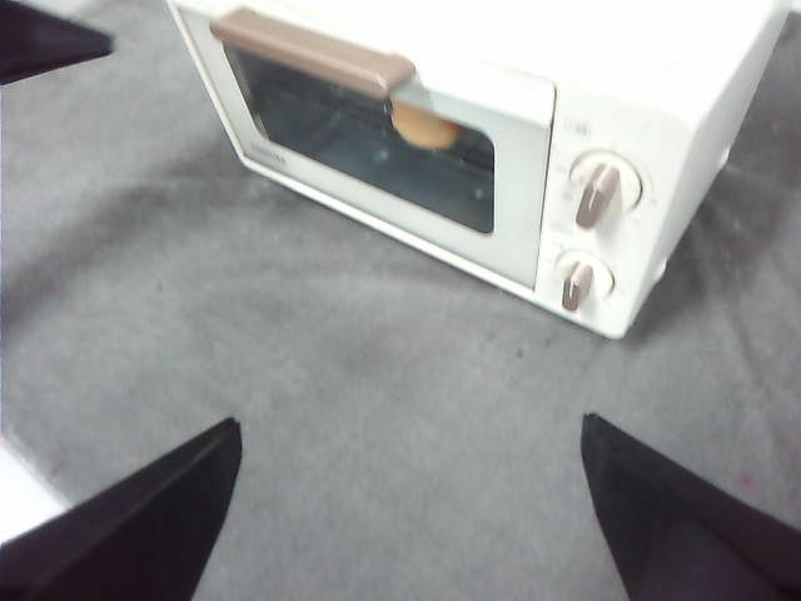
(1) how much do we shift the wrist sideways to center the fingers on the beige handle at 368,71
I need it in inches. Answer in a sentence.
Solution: Centering the tool tip on the beige handle at 368,71 calls for a sideways translation of 0.9 inches to the left.
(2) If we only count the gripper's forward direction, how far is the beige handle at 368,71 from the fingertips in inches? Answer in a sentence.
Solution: To be level with the beige handle at 368,71, the gripper must still advance 8.5 inches.
